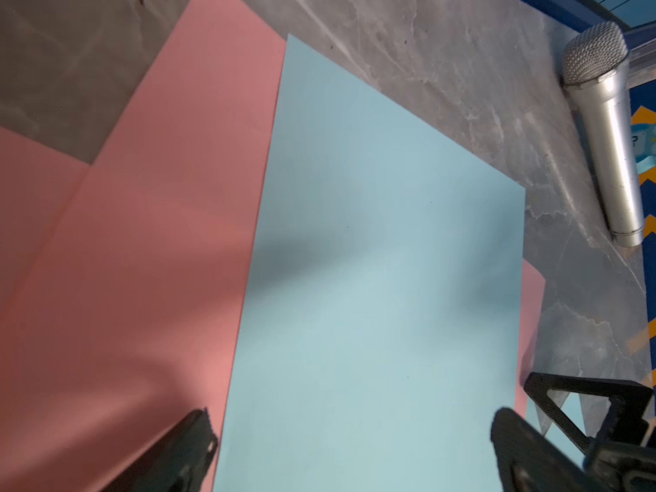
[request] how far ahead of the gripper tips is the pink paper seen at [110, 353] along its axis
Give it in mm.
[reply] 7
